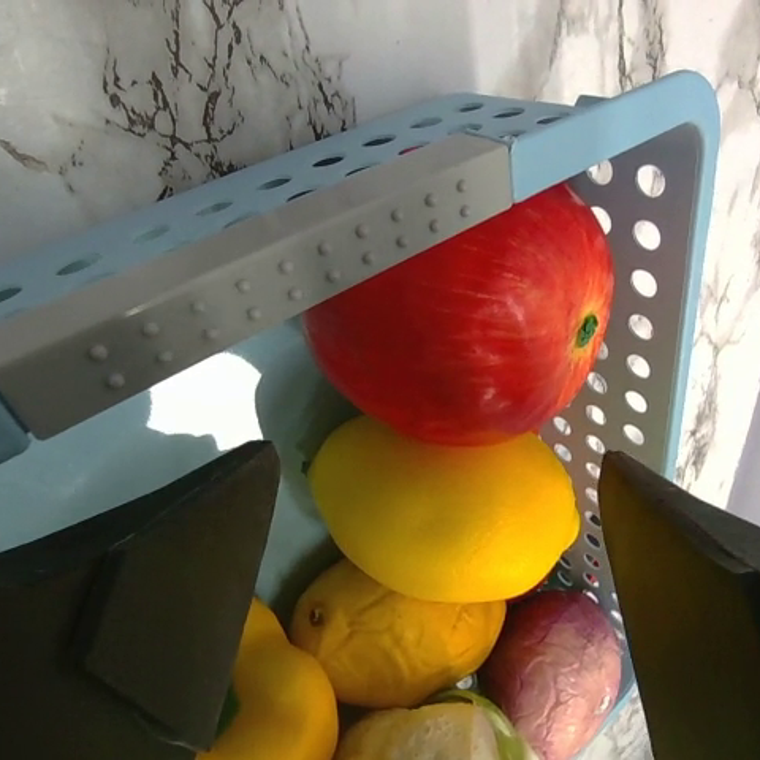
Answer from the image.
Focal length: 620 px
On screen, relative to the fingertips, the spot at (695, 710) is lower.
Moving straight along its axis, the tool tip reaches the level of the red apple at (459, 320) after 1.1 cm.
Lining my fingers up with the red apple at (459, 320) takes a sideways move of 0.7 cm right.
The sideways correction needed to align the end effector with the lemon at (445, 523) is 0.3 cm right.
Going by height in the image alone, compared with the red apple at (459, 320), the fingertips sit lower.
